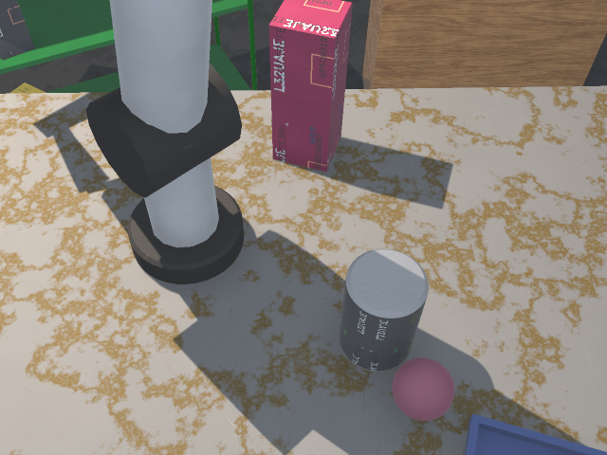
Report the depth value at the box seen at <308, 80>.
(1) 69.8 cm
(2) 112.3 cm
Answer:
(1)
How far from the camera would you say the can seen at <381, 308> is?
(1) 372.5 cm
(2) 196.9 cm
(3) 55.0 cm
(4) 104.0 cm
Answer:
(3)
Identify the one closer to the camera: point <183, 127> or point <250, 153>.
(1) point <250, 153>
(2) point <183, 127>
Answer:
(2)
